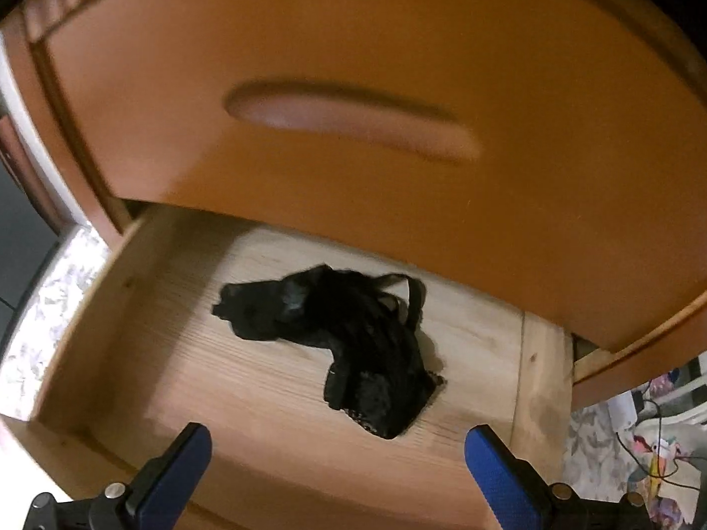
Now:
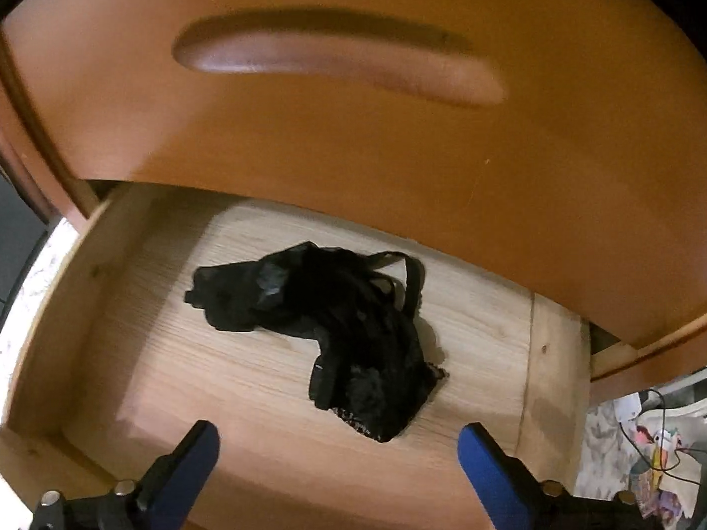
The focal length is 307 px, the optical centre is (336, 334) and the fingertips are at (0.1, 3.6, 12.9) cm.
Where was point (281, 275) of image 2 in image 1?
[302, 292]
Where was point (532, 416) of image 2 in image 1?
[523, 419]
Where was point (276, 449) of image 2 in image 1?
[292, 444]
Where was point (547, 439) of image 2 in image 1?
[536, 440]
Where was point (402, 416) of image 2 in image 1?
[405, 417]
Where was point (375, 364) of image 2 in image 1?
[382, 371]
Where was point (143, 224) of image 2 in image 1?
[170, 242]
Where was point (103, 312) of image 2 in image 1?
[132, 320]
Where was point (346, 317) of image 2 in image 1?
[356, 330]
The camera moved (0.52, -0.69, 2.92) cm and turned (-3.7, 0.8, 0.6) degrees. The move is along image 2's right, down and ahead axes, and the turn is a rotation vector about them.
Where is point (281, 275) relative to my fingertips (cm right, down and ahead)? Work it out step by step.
Match in image 1: (302, 292)
Lens distortion: small
Corrected for the turn = (302, 292) rotated by (3.7, -0.8, -0.6) degrees = (297, 272)
Disparity in x = 297 − 281 = 16 px
Pixels from centre = 297 − 336 = -39 px
Depth = (focal length × move right − pixels from centre × move ahead) ÷ disparity = (307 × 0.52 − (-39) × 2.92) ÷ 16 = (159.64 − (-113.88)) ÷ 16 = 273.52 ÷ 16 = 17.1 cm
Right of the camera = (x − centre x) × depth ÷ focal length = (281 − 336) × 17.1 ÷ 307 = -3.1 cm
Down from the camera = (y − centre y) × depth ÷ focal length = (275 − 334) × 17.1 ÷ 307 = -3.3 cm
Offset = (right, down, depth) − fingertips = (-3.1, -3.3, 17.1) − (0.1, 3.6, 12.9) = (-3.2, -6.9, 4.2) cm
Would the fingertips close on that exact spot? no
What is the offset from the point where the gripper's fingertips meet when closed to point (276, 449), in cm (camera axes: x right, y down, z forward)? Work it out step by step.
Match in image 1: (292, 444)
Lens distortion: small
Corrected for the turn = (292, 444) rotated by (3.7, -0.8, -0.6) degrees = (290, 423)
Disparity in y = 423 − 449 = -26 px
Pixels from centre = 423 − 334 = 89 px
Depth = (focal length × move down − pixels from centre × move ahead) ÷ disparity = (307 × (-0.69) − 89 × 2.92) ÷ (-26) = (-211.83 − 259.88) ÷ (-26) = -471.71 ÷ (-26) = 18.1 cm
Right of the camera ≈ -3.8 cm
Down from the camera ≈ 7.2 cm
Offset = (right, down, depth) − fingertips = (-3.8, 7.2, 18.1) − (0.1, 3.6, 12.9) = (-3.9, 3.6, 5.2) cm
Would the fingertips close on that exact spot? no
